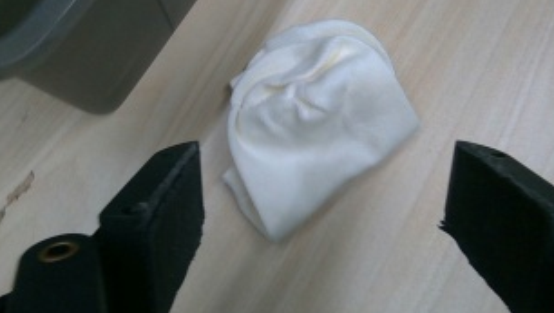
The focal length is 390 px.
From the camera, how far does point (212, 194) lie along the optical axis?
18.5 centimetres

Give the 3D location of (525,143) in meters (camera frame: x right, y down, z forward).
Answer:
(0.120, -0.006, 0.184)

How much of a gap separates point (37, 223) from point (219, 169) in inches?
3.40

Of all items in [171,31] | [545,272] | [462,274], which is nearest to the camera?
[545,272]

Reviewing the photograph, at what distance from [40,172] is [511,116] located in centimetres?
22.7

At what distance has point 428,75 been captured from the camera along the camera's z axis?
0.192 m

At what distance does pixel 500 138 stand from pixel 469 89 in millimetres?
28

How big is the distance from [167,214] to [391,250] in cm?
12.8

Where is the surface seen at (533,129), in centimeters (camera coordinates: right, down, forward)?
(12.4, -1.3, 18.5)

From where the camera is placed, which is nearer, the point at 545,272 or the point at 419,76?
the point at 545,272

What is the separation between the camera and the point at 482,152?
0.293 feet

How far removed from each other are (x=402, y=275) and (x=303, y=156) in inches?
2.74

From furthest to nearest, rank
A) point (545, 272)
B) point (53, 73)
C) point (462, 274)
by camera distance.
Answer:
point (462, 274) → point (53, 73) → point (545, 272)

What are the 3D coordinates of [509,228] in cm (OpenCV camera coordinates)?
(4.7, 1.5, 7.7)

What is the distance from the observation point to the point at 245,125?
17.5 centimetres

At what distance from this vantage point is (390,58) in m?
0.193

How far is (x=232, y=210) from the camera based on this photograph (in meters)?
0.183

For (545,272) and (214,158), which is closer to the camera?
(545,272)

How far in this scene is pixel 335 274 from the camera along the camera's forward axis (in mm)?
177

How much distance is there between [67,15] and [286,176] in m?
0.105

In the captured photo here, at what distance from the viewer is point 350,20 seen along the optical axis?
0.651ft

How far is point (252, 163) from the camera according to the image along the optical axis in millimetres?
175

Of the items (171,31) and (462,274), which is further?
(171,31)
